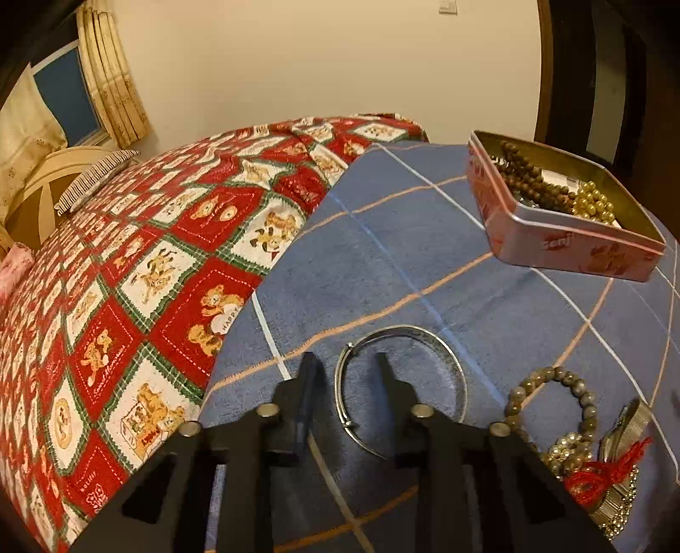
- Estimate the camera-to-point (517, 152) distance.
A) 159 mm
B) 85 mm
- A
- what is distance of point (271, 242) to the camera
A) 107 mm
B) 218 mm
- B
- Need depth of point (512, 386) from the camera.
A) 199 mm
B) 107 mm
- B
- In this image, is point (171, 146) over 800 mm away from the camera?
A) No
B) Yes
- B
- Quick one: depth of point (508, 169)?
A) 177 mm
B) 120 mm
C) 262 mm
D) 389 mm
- A
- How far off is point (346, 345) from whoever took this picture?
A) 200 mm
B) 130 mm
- B
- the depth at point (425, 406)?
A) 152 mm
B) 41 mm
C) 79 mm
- C
